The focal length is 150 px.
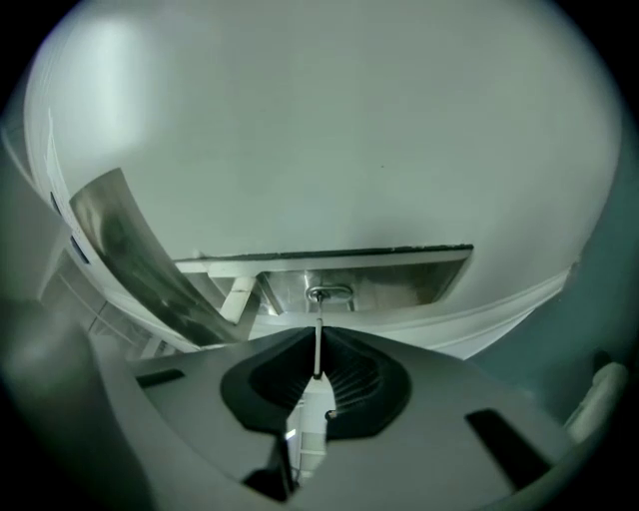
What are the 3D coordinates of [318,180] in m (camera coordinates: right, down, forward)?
(-0.002, -0.041, 0.079)

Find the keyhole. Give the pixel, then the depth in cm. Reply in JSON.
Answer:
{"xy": [330, 294], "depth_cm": 12.7}

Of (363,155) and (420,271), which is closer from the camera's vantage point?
(363,155)

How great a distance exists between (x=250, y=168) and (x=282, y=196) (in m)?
0.03

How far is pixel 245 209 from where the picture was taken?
3.61 inches

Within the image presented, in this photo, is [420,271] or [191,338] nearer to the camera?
[191,338]

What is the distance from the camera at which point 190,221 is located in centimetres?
9.8

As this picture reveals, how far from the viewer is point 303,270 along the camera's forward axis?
0.363ft

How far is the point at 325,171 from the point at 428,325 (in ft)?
0.85

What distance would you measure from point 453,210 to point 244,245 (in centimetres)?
15.7

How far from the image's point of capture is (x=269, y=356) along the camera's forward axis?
60 millimetres

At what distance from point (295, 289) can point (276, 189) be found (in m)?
0.08

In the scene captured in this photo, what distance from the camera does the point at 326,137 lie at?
65 mm

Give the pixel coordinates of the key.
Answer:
[317, 358]

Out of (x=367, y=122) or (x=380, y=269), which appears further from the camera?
(x=380, y=269)

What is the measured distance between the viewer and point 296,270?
0.11 metres

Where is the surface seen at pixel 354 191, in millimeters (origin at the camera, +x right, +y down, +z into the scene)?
(20, -36, 82)

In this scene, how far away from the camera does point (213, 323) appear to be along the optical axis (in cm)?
7.7

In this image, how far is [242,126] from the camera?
0.197 feet
